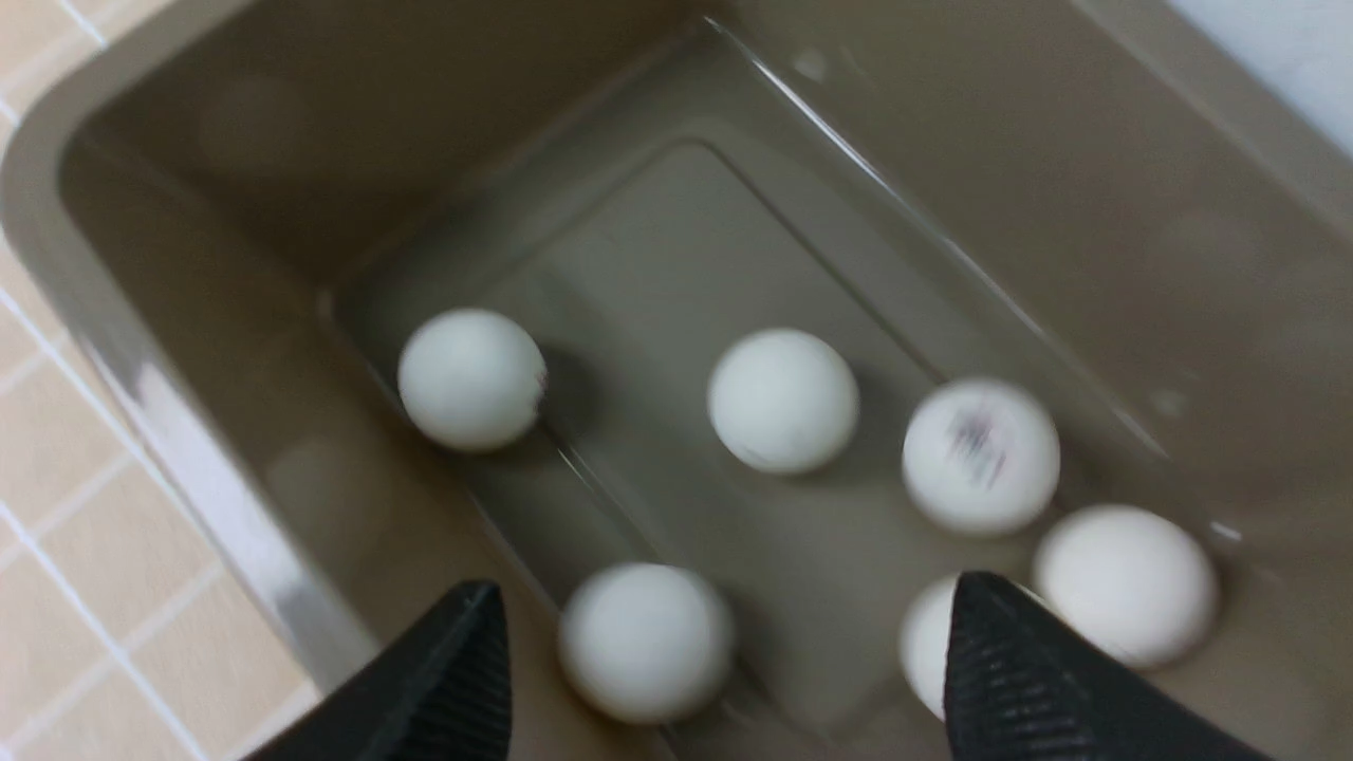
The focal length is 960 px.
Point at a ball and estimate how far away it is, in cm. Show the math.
Pixel: (782, 382)
Edges: (707, 401), (858, 401)
Size in pixels = 858 - 707 = 151 px
Physical size ≈ 4.1 cm
Depth = focal length · physical size / size in pixels = 960 · 4.1 / 151 = 26.1 cm
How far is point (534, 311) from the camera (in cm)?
29.4
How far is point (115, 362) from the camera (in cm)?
20.0
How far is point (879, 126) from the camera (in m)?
0.298
